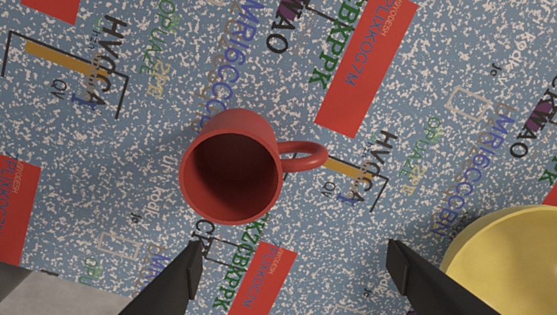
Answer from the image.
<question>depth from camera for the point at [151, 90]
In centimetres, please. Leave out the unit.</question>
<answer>27.5</answer>
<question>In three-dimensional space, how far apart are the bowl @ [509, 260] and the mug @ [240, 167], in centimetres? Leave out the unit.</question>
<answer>29.0</answer>
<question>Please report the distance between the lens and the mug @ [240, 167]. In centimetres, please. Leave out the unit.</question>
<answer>29.4</answer>
